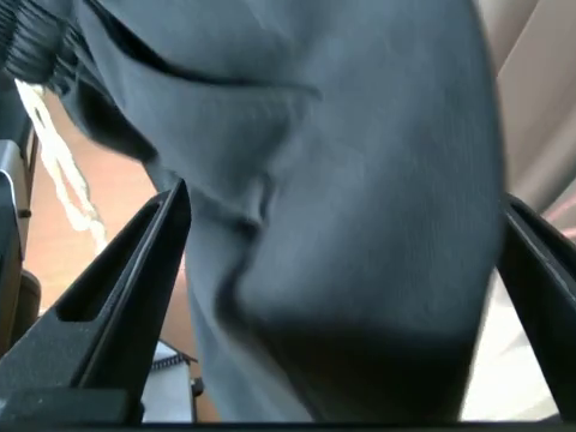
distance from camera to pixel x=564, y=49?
Pixel x=564, y=49 sits about 70.1 centimeters away.

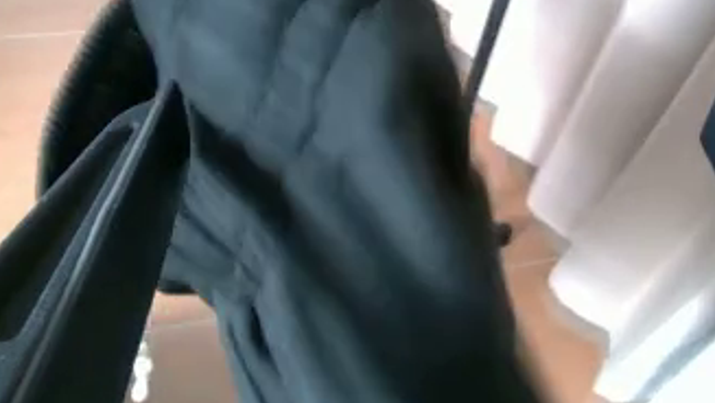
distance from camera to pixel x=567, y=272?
Pixel x=567, y=272 sits about 138.8 centimeters away.

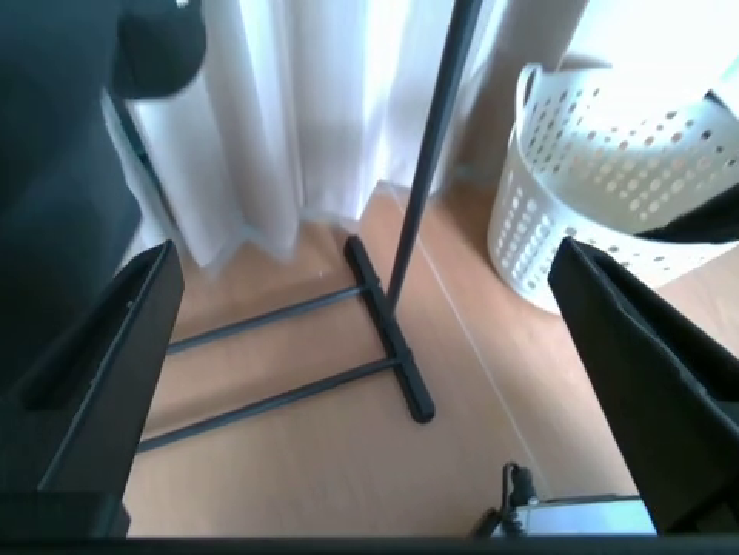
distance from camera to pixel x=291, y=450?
Pixel x=291, y=450 sits about 91.5 centimeters away.

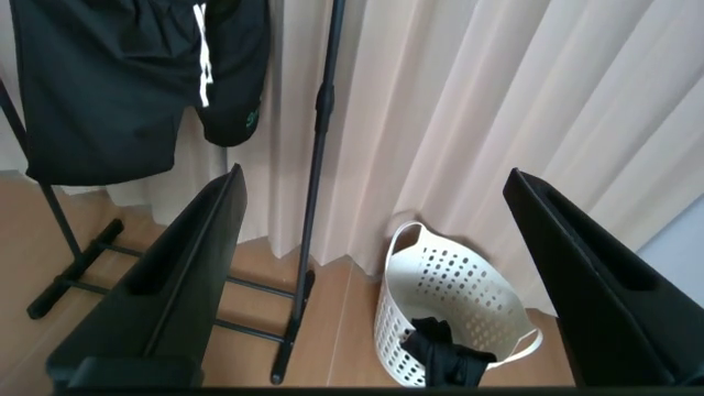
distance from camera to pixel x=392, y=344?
Pixel x=392, y=344 sits about 105.0 centimeters away.

